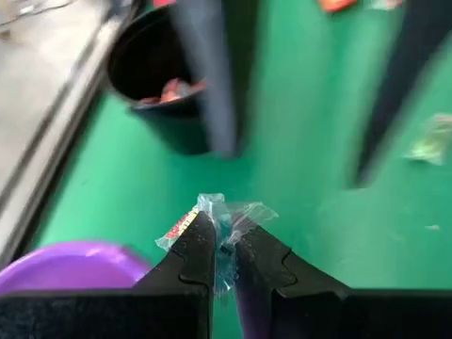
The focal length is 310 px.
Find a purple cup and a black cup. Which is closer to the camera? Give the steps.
Purple cup: at (72, 265), depth ≈ 21.1 cm
Black cup: at (146, 60), depth ≈ 36.8 cm
Depths: 21.1 < 36.8
Closer to the camera: purple cup
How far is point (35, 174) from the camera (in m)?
1.572
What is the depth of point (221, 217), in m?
0.098
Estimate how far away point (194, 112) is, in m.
0.282
